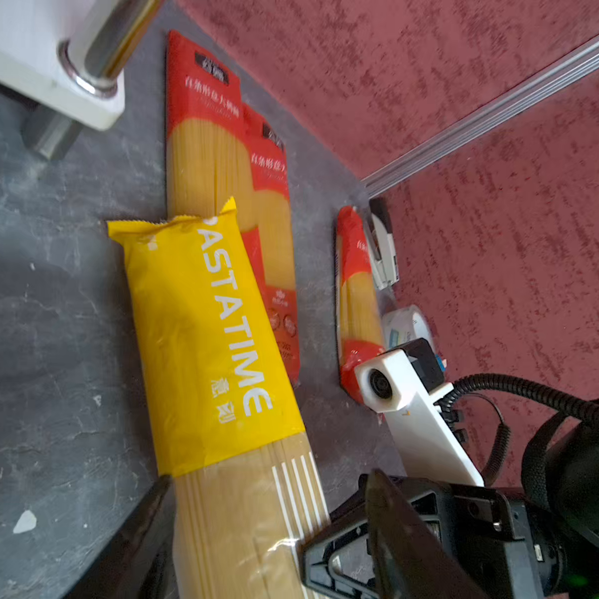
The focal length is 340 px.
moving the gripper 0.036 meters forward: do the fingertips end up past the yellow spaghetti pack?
no
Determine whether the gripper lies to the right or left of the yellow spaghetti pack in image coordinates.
right
